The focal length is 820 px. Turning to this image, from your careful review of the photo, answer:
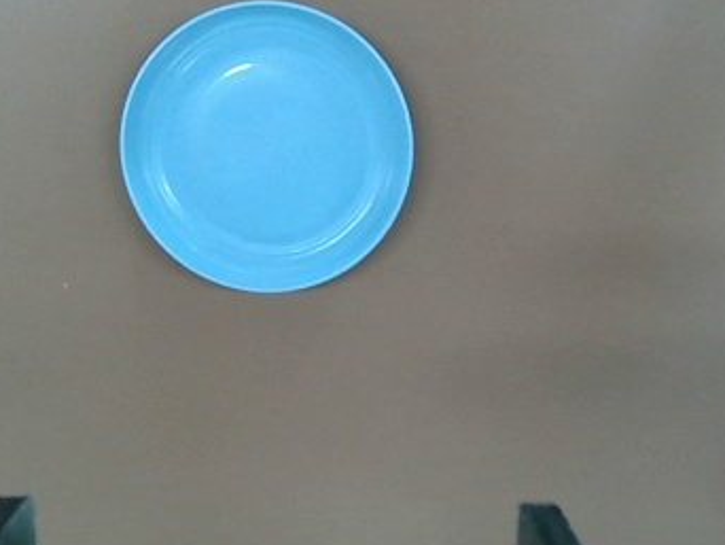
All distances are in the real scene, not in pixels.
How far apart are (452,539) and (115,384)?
286 millimetres

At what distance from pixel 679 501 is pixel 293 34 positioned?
456mm

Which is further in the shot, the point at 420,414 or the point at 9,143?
the point at 420,414

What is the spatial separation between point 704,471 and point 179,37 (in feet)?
1.65

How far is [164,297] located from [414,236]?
18.8 cm

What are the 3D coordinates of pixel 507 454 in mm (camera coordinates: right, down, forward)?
(110, 137, 635)

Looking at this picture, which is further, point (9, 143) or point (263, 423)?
point (263, 423)

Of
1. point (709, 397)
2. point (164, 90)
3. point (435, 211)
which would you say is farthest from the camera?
point (709, 397)

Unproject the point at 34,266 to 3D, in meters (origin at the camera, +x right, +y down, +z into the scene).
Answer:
(-0.239, -0.005, 0.592)

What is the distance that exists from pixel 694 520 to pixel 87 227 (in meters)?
0.51

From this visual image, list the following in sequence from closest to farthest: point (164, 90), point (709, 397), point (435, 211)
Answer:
point (164, 90)
point (435, 211)
point (709, 397)

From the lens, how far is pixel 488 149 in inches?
22.64

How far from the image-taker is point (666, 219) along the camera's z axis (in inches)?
23.22

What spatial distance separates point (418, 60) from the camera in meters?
0.56

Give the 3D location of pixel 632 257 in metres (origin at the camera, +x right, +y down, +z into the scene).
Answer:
(0.194, -0.011, 0.596)

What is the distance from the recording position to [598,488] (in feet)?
2.11

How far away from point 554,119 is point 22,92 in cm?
37.2

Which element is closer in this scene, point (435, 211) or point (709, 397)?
point (435, 211)

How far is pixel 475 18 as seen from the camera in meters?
0.55

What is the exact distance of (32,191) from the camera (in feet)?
1.90

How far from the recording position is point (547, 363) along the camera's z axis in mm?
616

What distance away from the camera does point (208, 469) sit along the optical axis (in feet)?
2.08

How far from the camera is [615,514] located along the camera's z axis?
2.129 feet
